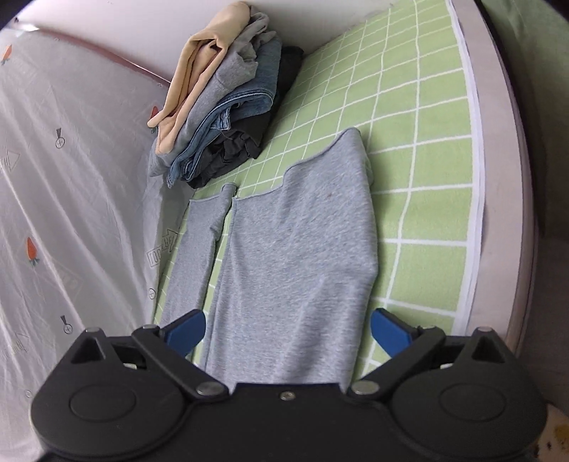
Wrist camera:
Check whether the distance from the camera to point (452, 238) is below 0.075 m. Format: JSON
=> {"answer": false}
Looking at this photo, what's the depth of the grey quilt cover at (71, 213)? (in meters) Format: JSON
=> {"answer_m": 0.480}
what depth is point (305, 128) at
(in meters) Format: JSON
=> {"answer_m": 0.304}
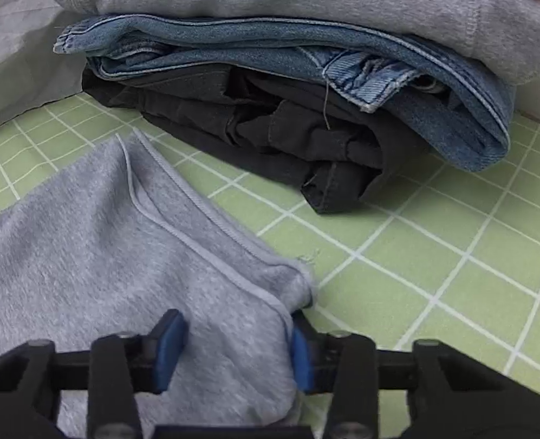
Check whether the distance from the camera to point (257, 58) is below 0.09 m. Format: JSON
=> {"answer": false}
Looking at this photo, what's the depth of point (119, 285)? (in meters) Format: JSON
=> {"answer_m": 0.161}
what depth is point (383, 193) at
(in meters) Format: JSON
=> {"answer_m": 0.235}
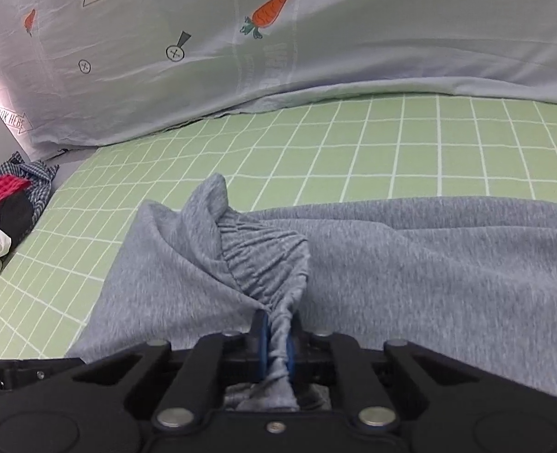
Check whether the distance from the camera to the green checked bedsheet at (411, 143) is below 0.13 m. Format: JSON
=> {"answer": false}
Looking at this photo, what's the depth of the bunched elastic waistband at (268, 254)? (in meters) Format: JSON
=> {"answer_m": 0.165}
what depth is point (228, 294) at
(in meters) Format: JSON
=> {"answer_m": 0.147}
